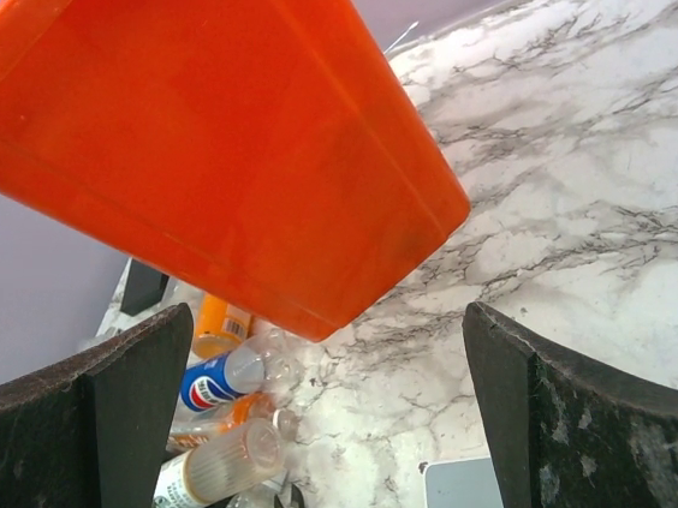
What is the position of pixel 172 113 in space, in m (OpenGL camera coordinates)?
(-0.103, 0.087, -0.292)

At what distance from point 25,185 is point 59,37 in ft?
0.320

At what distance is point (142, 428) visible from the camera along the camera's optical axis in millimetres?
114

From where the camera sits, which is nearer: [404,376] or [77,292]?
[404,376]

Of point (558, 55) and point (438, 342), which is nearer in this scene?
point (438, 342)

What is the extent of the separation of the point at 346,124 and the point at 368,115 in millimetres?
19

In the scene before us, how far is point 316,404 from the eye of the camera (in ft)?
1.568

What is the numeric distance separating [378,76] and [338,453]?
33.0cm

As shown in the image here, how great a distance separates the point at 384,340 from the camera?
18.43 inches

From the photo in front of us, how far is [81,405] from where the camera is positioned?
88 millimetres

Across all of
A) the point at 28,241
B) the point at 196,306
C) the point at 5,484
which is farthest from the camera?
the point at 28,241

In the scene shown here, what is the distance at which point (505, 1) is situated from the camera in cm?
61.5

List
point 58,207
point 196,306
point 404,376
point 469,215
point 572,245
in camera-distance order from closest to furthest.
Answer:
1. point 58,207
2. point 572,245
3. point 404,376
4. point 469,215
5. point 196,306

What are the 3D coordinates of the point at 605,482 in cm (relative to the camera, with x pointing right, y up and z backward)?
(3.9, -3.4, -6.8)

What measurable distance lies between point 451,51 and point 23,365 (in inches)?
32.47

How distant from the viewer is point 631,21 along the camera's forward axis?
480mm

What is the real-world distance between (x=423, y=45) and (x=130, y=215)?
0.518 meters

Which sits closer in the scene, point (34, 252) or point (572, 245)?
point (572, 245)

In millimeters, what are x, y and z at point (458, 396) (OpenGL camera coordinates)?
(101, -121, -396)

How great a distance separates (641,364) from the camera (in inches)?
12.93

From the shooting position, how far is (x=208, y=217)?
0.352m

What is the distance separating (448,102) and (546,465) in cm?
55.4

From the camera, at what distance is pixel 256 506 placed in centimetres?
42.3
